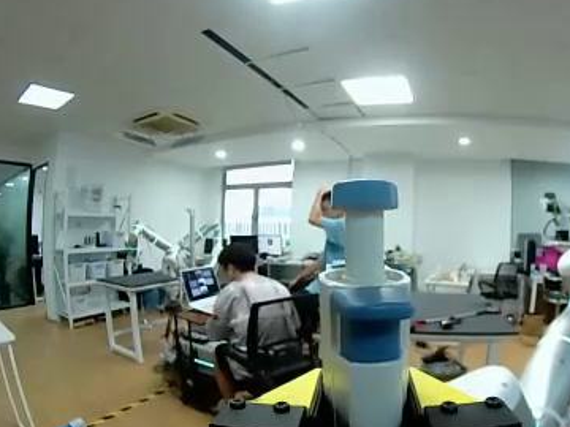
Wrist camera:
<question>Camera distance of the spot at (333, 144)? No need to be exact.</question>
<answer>Around 4.8 m.</answer>
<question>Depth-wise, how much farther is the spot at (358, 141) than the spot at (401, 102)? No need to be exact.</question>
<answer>Around 1.4 m.</answer>
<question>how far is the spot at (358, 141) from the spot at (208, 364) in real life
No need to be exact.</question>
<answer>Around 3.4 m.</answer>
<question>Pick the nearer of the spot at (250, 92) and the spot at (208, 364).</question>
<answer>The spot at (208, 364).</answer>
